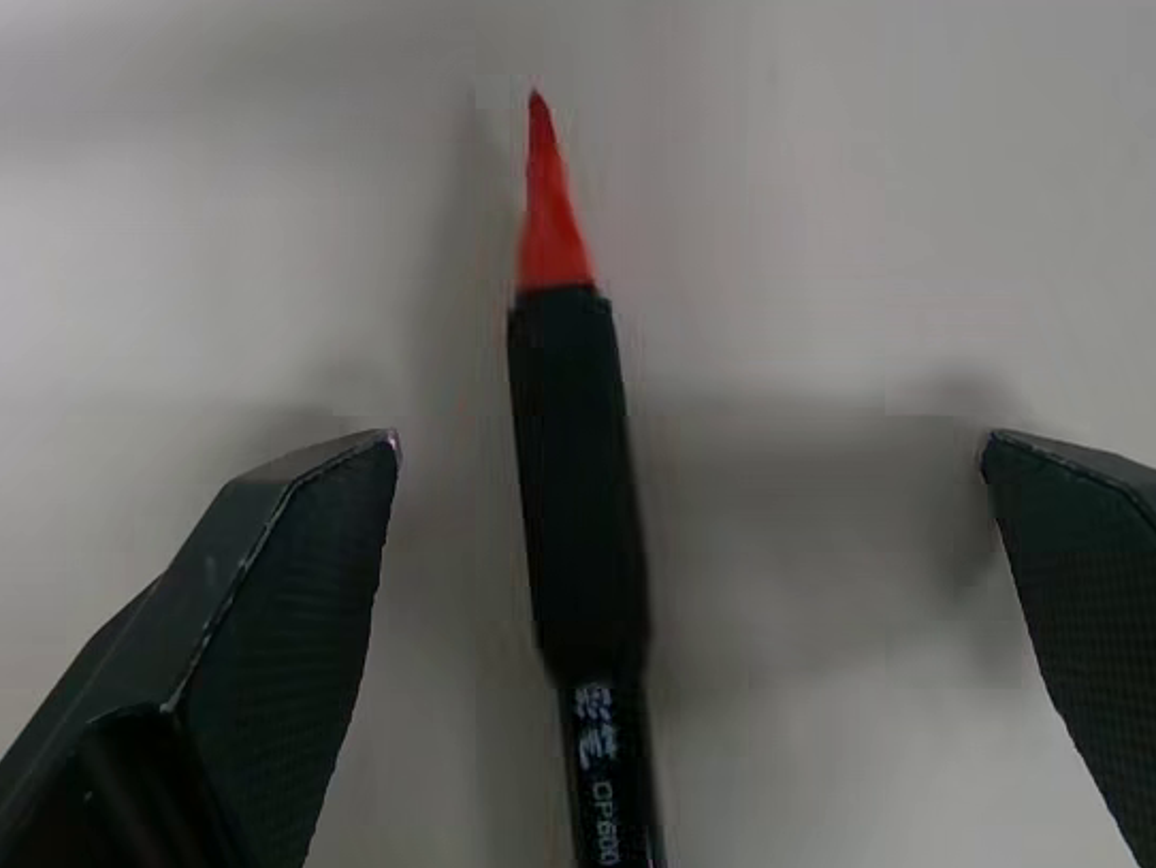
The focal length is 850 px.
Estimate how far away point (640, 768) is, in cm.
9.3
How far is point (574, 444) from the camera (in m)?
0.10
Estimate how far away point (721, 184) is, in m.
0.12
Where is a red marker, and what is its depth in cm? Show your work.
Position in the image: (585, 553)
Opposite edges: (524, 501), (634, 490)
Apparent size = sqrt((634 - 524)**2 + (501 - 490)**2) = 111 px
Real size ~ 1.3 cm
Distance from the camera = focal length * real size / apparent size = 850 * 1.3 / 111 = 10.0 cm
